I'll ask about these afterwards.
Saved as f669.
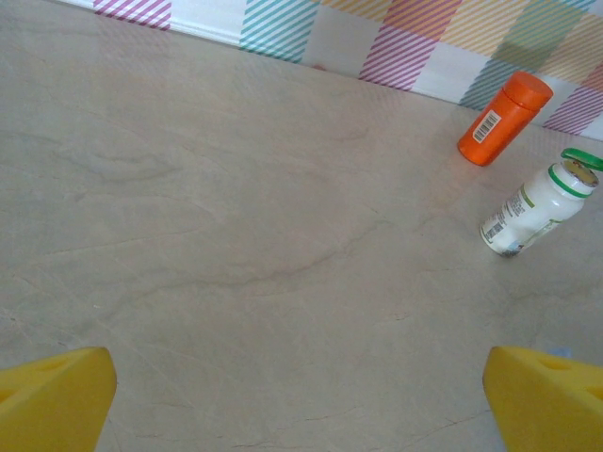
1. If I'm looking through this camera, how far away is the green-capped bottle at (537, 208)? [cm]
around 33.8 cm
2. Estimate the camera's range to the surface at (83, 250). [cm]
around 25.4 cm
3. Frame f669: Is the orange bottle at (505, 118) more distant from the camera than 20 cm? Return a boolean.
true
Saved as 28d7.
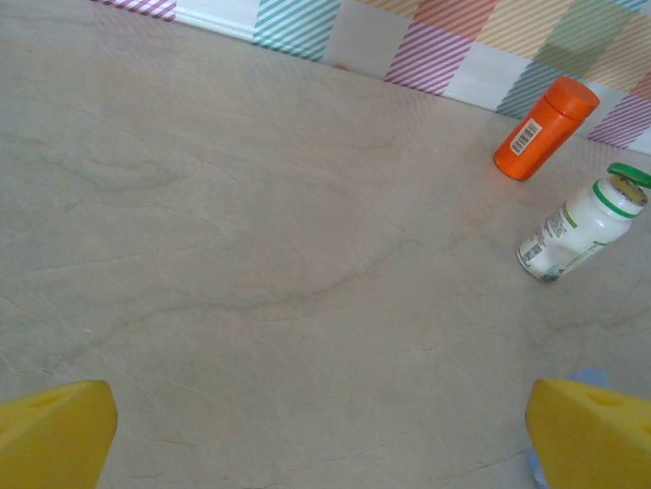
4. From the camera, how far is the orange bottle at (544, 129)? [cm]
around 44.3 cm
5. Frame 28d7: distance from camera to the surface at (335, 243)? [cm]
around 33.5 cm
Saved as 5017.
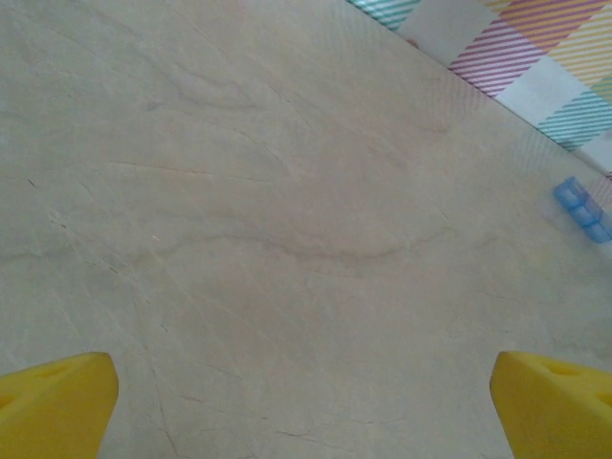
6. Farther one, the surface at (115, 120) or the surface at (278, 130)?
the surface at (278, 130)
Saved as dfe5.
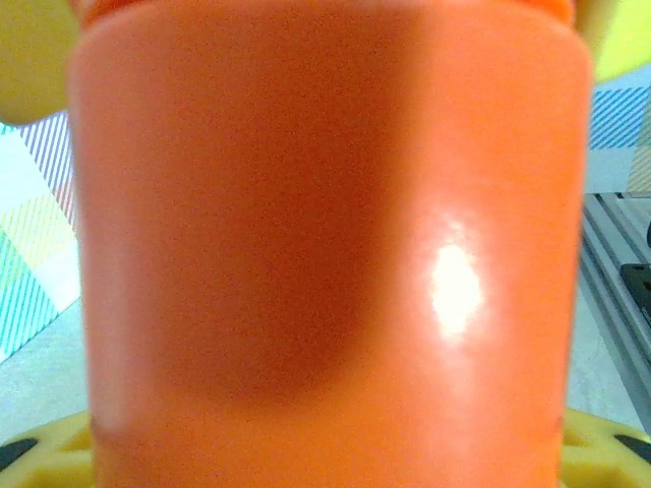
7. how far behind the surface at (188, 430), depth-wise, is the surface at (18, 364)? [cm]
around 46.4 cm
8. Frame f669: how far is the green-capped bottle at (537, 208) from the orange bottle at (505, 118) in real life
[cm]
around 14.9 cm
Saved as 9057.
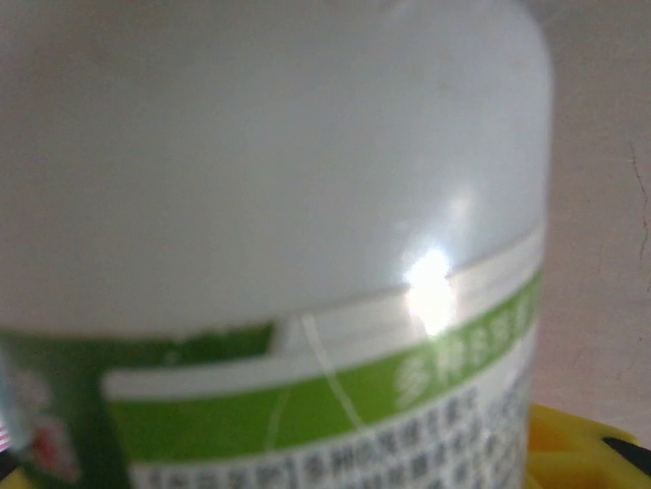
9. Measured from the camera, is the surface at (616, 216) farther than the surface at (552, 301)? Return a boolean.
false
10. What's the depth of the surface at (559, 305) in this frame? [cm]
around 14.9 cm
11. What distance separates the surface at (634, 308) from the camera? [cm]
around 13.3 cm
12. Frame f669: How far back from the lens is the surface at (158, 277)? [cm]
around 25.9 cm
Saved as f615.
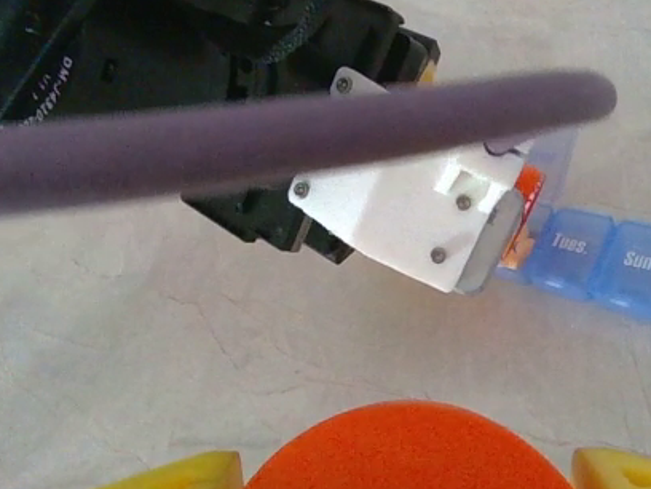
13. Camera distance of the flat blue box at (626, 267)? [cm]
around 24.9 cm
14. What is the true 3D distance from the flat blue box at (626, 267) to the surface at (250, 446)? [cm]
around 19.4 cm
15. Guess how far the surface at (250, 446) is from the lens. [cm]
around 30.9 cm
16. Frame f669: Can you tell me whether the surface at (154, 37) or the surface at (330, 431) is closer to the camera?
the surface at (330, 431)
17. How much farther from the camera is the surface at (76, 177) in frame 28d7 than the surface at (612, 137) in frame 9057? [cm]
20.2 cm
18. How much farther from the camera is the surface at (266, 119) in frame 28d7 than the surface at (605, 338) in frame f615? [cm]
14.4 cm
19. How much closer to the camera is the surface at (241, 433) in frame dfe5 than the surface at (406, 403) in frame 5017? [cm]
19.2 cm
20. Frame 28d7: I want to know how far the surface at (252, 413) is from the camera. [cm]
around 23.3 cm
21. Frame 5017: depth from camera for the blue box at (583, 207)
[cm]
around 46.3 cm
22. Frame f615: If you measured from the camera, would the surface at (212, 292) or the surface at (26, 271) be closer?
the surface at (212, 292)
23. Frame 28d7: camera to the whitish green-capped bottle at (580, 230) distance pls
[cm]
around 34.5 cm
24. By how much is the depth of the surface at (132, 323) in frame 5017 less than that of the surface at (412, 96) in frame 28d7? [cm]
35.4 cm
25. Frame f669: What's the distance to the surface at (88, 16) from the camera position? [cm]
around 42.8 cm
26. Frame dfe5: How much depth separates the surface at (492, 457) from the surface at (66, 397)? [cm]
around 40.1 cm
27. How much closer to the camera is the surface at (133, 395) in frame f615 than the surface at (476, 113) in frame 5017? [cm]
11.2 cm
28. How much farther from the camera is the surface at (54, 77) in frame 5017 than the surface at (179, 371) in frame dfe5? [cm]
17.3 cm
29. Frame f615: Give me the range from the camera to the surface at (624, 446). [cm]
around 23.2 cm
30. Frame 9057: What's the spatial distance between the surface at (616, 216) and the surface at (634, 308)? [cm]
around 4.8 cm
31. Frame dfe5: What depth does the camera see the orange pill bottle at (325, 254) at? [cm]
around 4.3 cm
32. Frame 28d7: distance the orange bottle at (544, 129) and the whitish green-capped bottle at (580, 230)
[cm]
around 15.0 cm
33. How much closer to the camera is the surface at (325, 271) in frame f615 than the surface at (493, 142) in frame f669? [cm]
10.3 cm
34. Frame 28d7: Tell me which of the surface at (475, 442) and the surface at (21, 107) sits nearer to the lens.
the surface at (475, 442)
